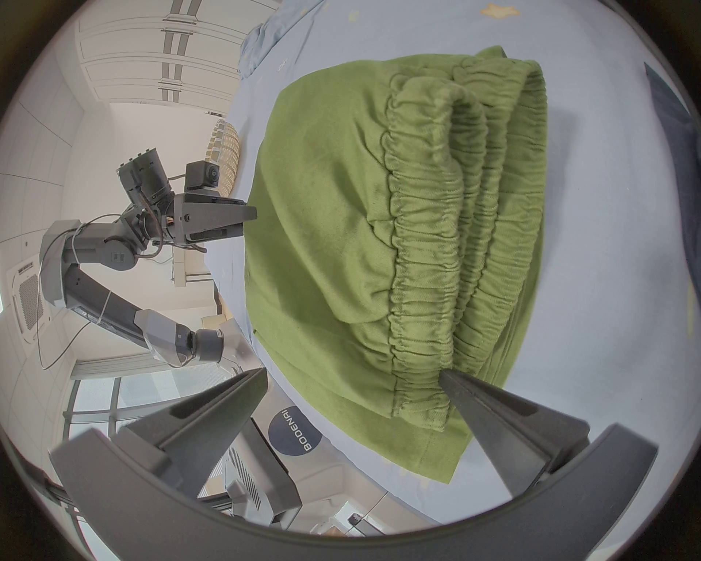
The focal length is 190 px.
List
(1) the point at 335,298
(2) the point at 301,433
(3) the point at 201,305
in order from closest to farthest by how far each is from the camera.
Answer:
(1) the point at 335,298
(2) the point at 301,433
(3) the point at 201,305

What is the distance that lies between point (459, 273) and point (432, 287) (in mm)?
15

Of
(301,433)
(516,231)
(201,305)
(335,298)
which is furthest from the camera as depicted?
(201,305)

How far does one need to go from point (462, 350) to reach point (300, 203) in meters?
0.13

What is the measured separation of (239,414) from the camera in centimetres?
6.1

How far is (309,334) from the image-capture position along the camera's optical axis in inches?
4.40

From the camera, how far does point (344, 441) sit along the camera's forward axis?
17.0 centimetres

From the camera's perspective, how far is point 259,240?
0.15m

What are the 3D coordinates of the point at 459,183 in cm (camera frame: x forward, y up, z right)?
(6.8, 4.1, 4.7)

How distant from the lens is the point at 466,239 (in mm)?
80

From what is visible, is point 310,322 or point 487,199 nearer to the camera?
point 487,199

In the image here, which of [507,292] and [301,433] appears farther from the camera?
[301,433]

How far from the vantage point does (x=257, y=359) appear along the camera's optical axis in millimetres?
353

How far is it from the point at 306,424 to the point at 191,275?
3326mm

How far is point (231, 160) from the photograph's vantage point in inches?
14.01

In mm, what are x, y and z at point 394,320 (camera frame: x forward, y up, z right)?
(92, -20, 23)

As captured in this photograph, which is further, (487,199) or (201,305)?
(201,305)

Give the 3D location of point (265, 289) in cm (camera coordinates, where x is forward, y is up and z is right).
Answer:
(13.3, -0.7, -6.3)

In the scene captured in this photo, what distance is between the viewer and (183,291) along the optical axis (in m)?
2.40

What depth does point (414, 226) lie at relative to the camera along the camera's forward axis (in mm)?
81

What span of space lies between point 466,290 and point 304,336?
0.10m

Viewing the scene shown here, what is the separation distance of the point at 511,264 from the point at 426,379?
0.231 feet

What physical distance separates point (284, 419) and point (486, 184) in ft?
1.09
